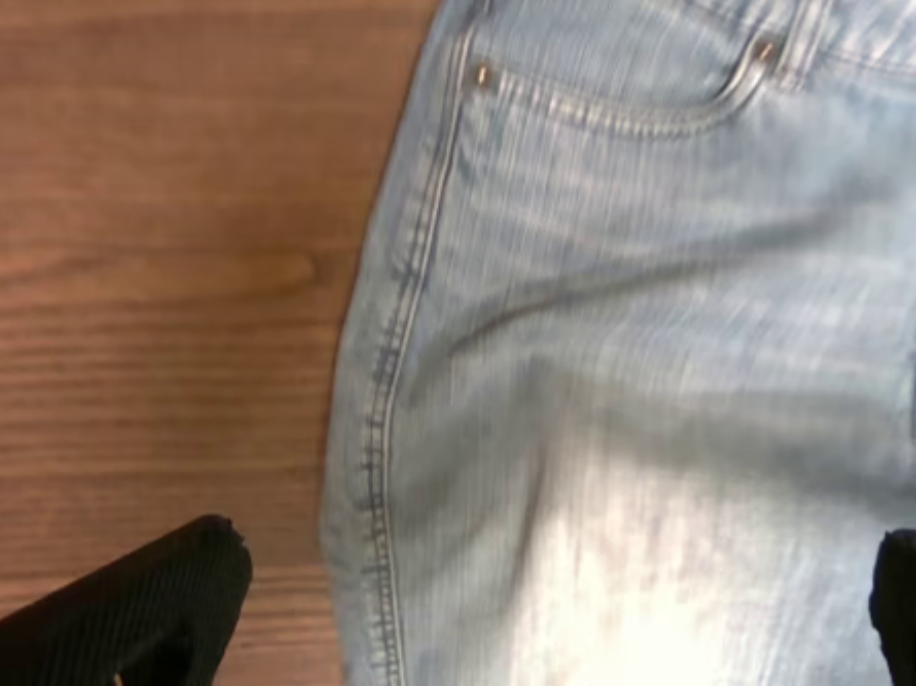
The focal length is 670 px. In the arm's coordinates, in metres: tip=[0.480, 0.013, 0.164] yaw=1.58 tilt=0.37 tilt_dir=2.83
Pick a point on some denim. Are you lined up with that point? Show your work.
Denim: at (785, 301)
Spot straight below the gripper: (504, 358)
Gap right in the picture ~ 0.115 m
Gap up in the picture ~ 0.022 m
Picture right, in the arm's axes = (cos(yaw), sin(yaw)) = (cos(1.58), sin(1.58)) = (-0.009, 1.000)
Picture up, in the arm's axes = (-sin(yaw), cos(yaw)) = (-1.000, -0.009)
Move = gap right * picture right + gap up * picture up = 0.115 * (-0.009, 1.000) + 0.022 * (-1.000, -0.009) = (-0.023, 0.115) m
Goal = tip + move = (0.480, 0.013) + (-0.023, 0.115) = (0.457, 0.128) m
Distance to move = sqrt((-0.023)**2 + 0.115**2) = 0.117 m
Lined up (within 0.02 m)? 0.117 >= 0.02, so no
